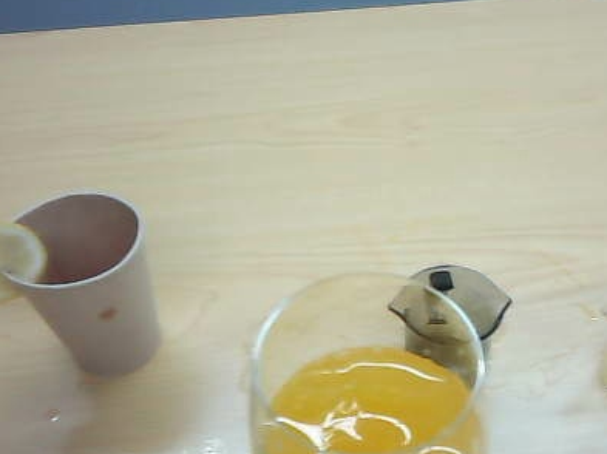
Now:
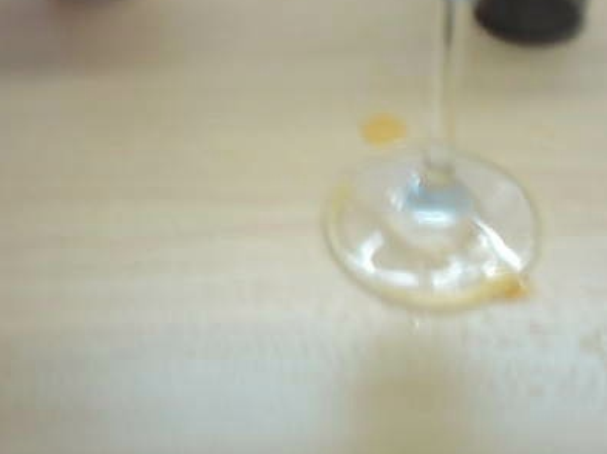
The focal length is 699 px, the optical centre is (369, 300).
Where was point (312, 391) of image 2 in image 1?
out of view
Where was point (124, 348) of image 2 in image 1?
out of view
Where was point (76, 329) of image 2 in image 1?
out of view
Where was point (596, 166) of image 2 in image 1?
out of view
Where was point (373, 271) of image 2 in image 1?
out of view
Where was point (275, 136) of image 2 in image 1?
out of view
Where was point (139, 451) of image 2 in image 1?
out of view
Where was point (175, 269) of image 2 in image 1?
out of view
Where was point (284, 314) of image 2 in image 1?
out of view
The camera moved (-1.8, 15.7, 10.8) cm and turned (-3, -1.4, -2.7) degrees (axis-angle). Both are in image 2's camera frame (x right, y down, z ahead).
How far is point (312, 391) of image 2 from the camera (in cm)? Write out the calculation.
In image 1: out of view, so can't triangulate
Depth ~ 20.7 cm
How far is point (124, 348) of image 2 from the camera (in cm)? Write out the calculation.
In image 1: out of view, so can't triangulate
Depth ~ 21.6 cm
